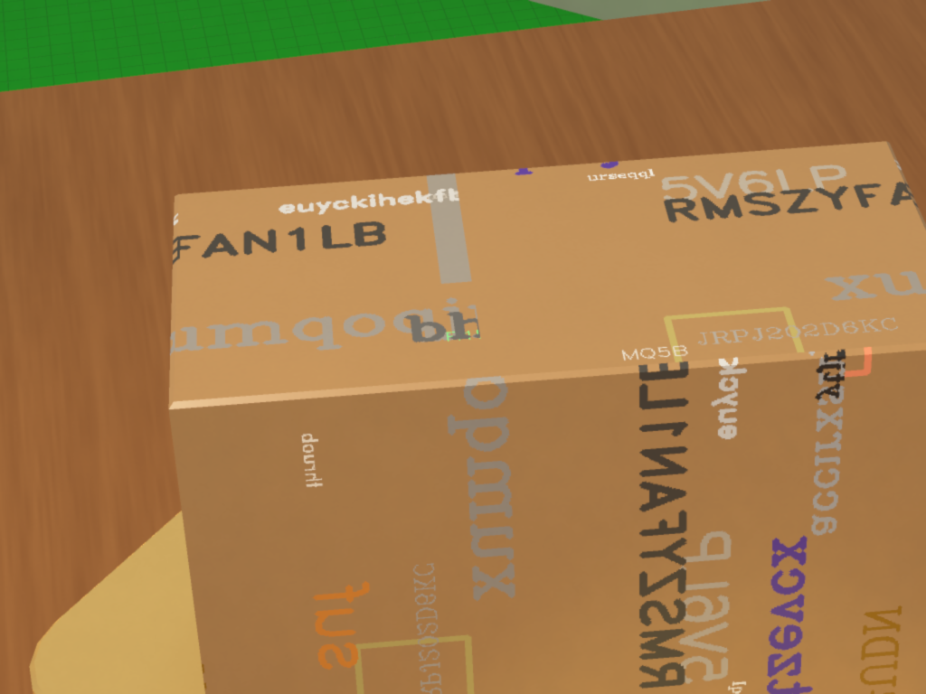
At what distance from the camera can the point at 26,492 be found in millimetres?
606

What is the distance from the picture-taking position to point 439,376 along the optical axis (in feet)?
1.260

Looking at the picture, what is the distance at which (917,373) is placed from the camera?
0.388 metres

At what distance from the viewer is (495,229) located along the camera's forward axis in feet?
1.373

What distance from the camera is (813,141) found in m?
0.730

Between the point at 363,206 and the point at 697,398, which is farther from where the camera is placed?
the point at 363,206

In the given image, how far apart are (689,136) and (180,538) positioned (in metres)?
0.289

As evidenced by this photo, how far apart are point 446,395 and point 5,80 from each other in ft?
7.501

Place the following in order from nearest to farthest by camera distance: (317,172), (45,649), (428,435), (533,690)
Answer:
1. (428,435)
2. (533,690)
3. (45,649)
4. (317,172)

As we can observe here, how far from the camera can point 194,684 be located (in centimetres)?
45.5

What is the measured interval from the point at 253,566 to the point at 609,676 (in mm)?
63

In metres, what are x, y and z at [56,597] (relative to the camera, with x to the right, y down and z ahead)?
(-0.092, 0.057, 0.573)

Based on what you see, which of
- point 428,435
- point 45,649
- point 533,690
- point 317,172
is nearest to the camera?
point 428,435

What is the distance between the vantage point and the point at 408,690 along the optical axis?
0.416m

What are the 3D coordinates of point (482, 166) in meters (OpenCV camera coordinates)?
(0.006, -0.052, 0.725)

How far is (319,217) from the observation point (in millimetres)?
424

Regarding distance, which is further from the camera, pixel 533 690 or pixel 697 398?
pixel 533 690

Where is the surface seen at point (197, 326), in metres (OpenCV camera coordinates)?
(-0.042, -0.003, 0.398)

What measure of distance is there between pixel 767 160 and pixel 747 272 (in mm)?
36

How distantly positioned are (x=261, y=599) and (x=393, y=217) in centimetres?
6.8

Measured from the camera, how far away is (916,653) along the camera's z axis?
421mm

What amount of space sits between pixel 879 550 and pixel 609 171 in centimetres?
7.9

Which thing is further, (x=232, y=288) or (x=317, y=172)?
(x=317, y=172)
